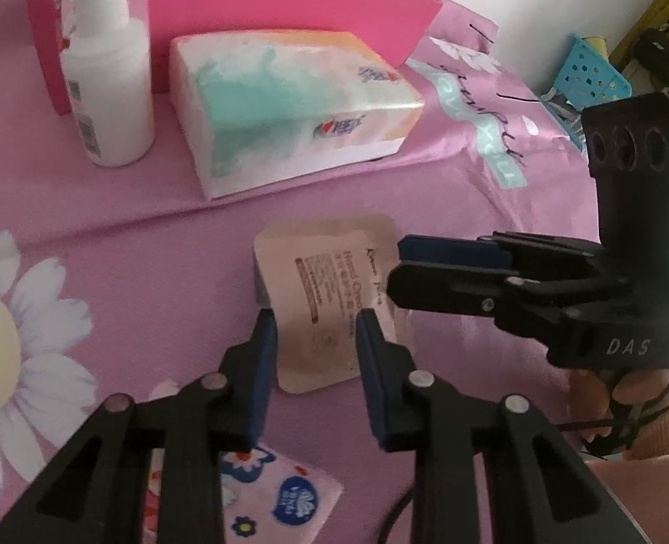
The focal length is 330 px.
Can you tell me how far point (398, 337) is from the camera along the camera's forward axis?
5.90 inches

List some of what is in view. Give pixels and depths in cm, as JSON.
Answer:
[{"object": "tissue pack", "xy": [287, 117], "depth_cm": 12.3}, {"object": "hand cream pouch", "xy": [324, 276], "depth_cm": 13.4}]

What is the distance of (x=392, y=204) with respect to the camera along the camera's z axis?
0.19m

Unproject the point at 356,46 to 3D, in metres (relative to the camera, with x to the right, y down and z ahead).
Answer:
(0.016, -0.137, 0.164)

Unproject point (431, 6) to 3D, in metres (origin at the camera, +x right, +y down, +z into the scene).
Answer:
(0.079, -0.198, 0.178)

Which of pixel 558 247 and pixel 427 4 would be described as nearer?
pixel 558 247

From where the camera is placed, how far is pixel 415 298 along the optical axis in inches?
4.83

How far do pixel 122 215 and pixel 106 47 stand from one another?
0.08 m

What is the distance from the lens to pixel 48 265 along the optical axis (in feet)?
0.35

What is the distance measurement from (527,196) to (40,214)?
13.97 inches

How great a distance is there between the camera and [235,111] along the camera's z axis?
11.3 cm

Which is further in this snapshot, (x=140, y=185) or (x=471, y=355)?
(x=471, y=355)

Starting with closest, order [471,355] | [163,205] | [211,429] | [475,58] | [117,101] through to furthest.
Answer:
1. [211,429]
2. [117,101]
3. [163,205]
4. [471,355]
5. [475,58]

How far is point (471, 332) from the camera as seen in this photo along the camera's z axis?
6.73 inches

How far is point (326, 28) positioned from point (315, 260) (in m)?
0.16

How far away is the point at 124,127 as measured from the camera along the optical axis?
0.12 m

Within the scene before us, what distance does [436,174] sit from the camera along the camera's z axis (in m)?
0.22

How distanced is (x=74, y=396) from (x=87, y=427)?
0.06 m
